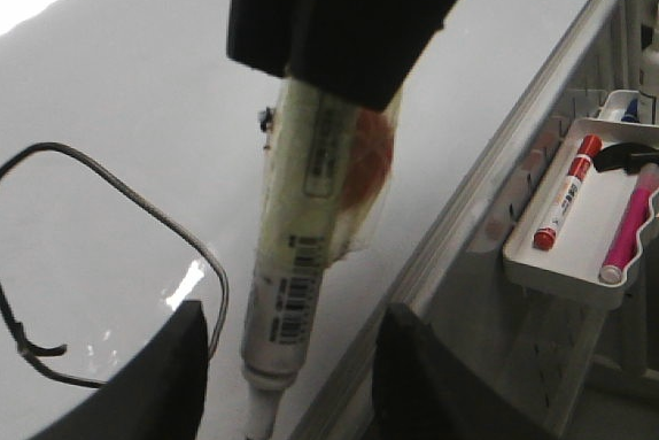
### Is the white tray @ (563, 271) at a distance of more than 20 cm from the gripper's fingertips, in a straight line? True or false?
true

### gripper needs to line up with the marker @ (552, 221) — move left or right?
right

